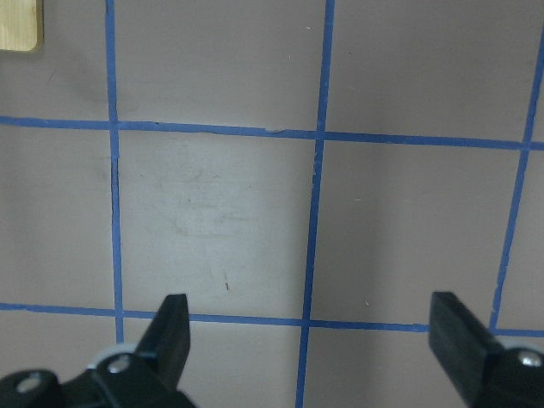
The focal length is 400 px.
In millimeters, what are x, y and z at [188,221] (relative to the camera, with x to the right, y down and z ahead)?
(-102, 21, 491)

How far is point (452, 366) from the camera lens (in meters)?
0.12

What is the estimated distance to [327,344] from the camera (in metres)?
0.52

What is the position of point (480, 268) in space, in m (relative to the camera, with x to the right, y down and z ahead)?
(0.259, 0.080, 0.495)

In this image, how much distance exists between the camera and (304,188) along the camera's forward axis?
479mm

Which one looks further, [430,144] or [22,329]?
[22,329]

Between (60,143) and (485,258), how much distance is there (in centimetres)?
52.9

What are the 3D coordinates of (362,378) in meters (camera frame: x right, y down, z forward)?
(0.120, 0.231, 0.532)

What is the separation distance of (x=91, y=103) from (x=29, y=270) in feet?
0.74

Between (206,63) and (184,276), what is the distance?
25.7 cm

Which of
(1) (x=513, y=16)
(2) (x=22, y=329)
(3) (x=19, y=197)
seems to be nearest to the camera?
(1) (x=513, y=16)

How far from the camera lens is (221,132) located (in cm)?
46.7

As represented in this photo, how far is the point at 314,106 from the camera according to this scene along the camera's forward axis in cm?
45.8

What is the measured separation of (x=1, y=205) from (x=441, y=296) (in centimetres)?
52.7

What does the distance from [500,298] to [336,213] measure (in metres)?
0.24

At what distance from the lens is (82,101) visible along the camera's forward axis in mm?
464

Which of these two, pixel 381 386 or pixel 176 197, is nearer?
pixel 176 197

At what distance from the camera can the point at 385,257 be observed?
1.624 ft

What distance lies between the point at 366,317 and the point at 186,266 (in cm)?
23.7

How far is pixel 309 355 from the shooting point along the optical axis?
52.6cm

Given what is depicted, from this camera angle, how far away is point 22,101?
466 mm

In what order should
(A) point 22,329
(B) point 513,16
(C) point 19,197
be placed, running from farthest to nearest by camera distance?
(A) point 22,329
(C) point 19,197
(B) point 513,16

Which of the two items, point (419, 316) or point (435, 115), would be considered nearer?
point (435, 115)
